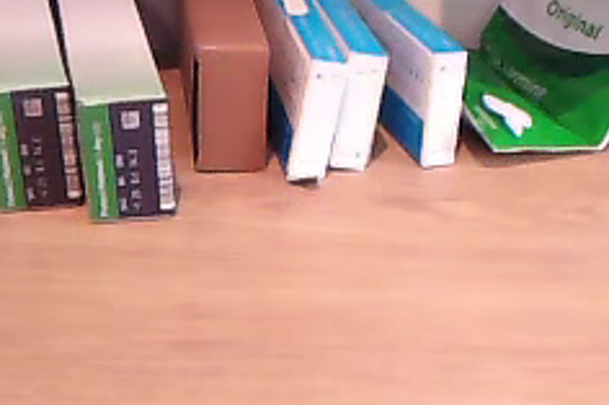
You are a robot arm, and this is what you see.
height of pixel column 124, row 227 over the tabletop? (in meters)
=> About 0.000 m
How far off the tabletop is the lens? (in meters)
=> About 0.218 m
